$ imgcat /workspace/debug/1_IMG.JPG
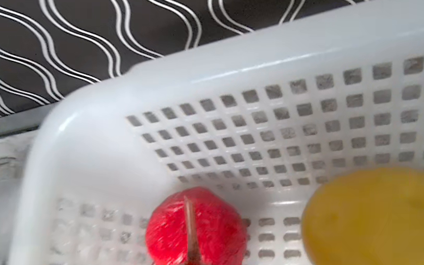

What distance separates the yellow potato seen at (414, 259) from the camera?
13.7 centimetres.
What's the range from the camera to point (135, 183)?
Around 21.2 centimetres.
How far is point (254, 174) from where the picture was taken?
Its depth is about 20.6 centimetres.
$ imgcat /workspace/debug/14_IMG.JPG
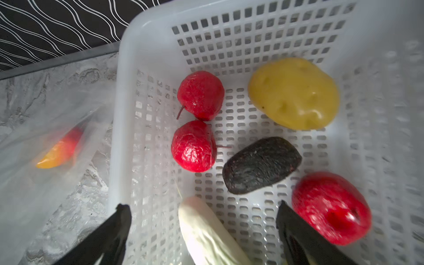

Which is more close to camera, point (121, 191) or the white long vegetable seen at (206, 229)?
Point (121, 191).
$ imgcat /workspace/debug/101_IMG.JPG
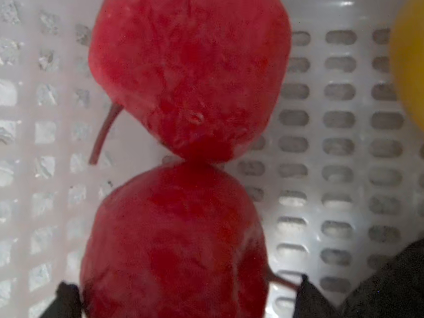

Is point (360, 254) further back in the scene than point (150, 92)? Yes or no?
yes
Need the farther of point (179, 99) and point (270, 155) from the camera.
That's point (270, 155).
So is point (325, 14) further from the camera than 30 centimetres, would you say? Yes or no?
no
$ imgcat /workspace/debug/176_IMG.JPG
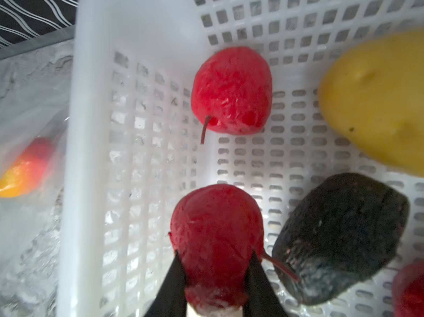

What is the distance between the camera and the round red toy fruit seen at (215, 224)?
Approximately 7.8 centimetres.
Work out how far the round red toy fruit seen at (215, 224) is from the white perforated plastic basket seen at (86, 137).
It's about 7.5 centimetres.
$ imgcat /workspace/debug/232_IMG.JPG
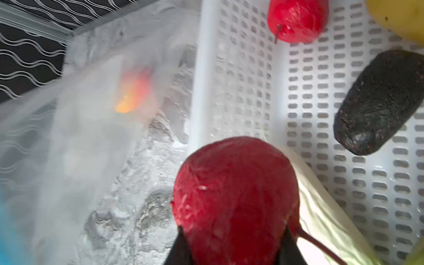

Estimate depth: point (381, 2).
Its depth is about 17.2 centimetres.
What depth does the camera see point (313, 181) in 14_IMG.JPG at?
Depth: 14.6 centimetres.
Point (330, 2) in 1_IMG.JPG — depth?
I'd estimate 26.9 centimetres.
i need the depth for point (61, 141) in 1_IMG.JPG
Roughly 18.3 centimetres from the viewpoint.
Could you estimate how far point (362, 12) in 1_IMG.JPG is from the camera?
Somewhere near 13.2 centimetres.
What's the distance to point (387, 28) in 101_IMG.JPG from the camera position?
Looks like 12.0 centimetres.
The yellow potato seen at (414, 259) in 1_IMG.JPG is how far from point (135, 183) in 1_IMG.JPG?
About 15.1 centimetres.
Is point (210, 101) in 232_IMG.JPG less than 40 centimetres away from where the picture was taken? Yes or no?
yes
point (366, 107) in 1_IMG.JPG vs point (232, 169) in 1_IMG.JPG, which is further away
Point (232, 169) in 1_IMG.JPG, I'd say.
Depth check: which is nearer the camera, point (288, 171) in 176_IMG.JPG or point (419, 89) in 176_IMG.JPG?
The closer one is point (419, 89) in 176_IMG.JPG.
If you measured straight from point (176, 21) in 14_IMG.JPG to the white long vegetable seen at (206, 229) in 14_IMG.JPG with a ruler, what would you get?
Roughly 20.5 centimetres.
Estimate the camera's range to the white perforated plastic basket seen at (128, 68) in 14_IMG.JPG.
The depth is 14.9 centimetres.
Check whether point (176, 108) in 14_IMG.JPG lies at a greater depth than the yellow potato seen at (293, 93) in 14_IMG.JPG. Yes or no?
yes
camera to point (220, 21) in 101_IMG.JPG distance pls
Maybe 8.0 centimetres.
